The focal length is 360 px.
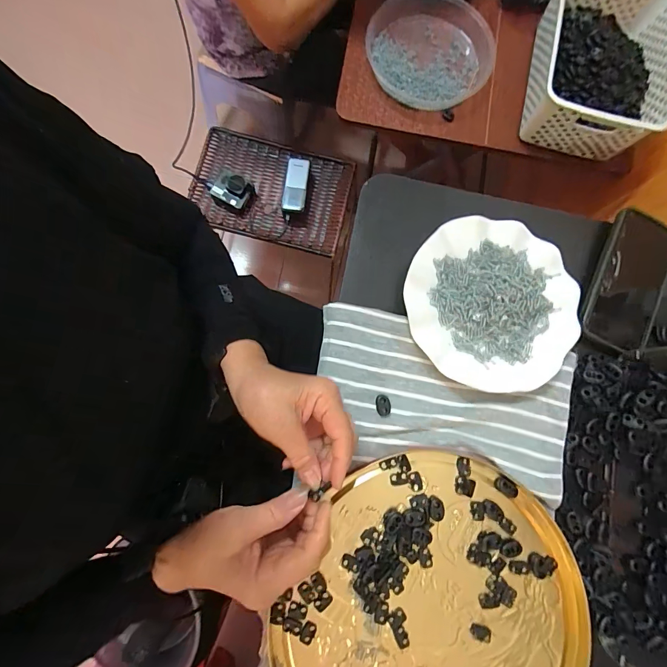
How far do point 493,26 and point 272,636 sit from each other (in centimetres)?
106.1

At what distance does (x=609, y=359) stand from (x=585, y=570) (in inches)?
8.53

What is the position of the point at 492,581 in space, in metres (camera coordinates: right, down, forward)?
(0.156, 0.243, 0.357)

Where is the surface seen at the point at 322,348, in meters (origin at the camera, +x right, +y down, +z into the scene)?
(-0.012, 0.016, 0.393)

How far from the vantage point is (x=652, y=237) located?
0.529 meters

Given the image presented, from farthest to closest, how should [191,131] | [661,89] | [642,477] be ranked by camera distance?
[191,131], [661,89], [642,477]

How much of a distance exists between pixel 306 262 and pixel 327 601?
889mm

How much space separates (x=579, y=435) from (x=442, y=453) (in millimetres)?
148

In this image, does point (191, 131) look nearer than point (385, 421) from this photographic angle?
No

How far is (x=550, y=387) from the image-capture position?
0.388 meters

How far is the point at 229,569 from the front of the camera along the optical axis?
0.263 meters

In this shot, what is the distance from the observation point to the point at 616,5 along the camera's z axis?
0.686 metres

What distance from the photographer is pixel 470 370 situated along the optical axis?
382 mm

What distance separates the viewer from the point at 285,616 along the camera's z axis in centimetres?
34.1

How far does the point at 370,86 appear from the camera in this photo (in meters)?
0.687

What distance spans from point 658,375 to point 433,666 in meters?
0.359

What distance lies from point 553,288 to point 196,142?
1245 millimetres

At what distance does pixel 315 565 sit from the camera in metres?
0.269

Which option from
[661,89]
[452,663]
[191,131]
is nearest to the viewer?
[452,663]

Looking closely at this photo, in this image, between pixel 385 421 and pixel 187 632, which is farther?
pixel 187 632

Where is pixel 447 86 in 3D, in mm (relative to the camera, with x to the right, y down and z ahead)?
(217, -472, 694)

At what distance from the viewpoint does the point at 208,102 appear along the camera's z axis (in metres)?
1.139

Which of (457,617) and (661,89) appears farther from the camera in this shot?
(661,89)
